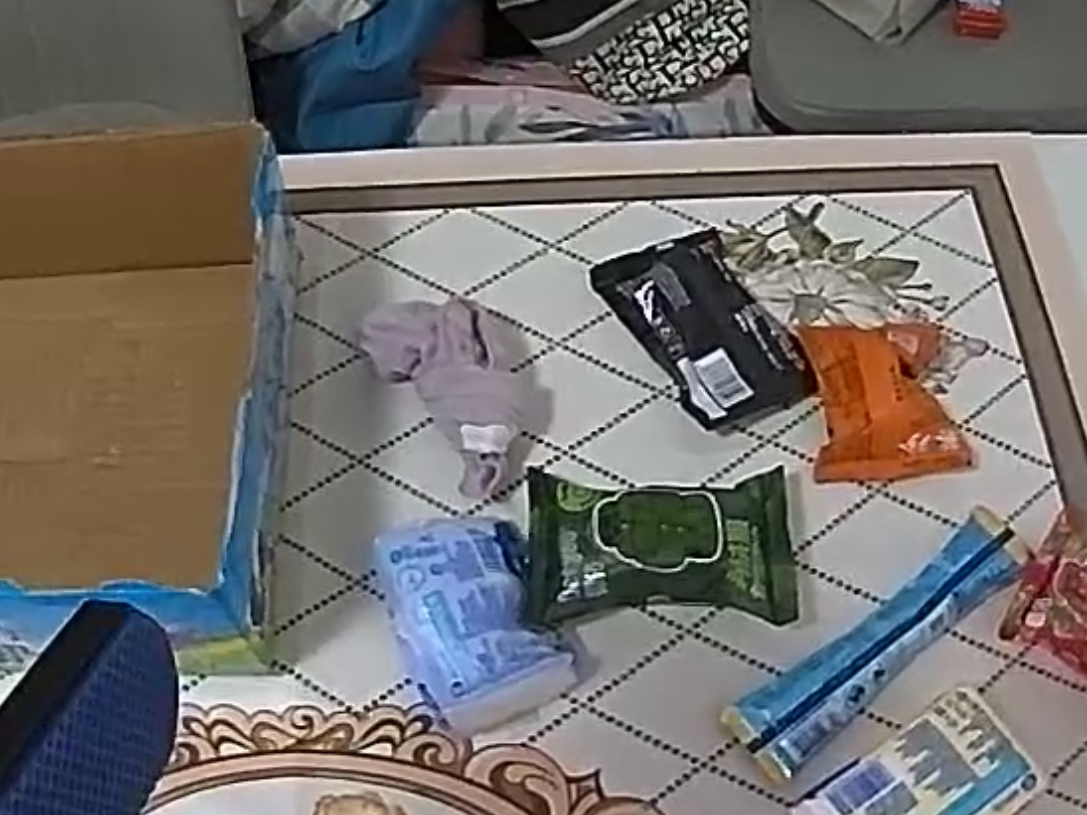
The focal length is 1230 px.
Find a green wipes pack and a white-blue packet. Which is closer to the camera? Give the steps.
Green wipes pack: at (660, 545), depth: about 55.5 cm
White-blue packet: at (919, 792), depth: about 48.4 cm
Comparison: 48.4 < 55.5
Closer: white-blue packet
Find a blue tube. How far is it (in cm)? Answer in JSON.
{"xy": [871, 662], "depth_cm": 54.7}
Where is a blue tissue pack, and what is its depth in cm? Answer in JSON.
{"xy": [465, 603], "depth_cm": 53.0}
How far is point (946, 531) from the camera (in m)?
0.612
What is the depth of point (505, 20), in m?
1.320
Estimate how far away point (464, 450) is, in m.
0.597
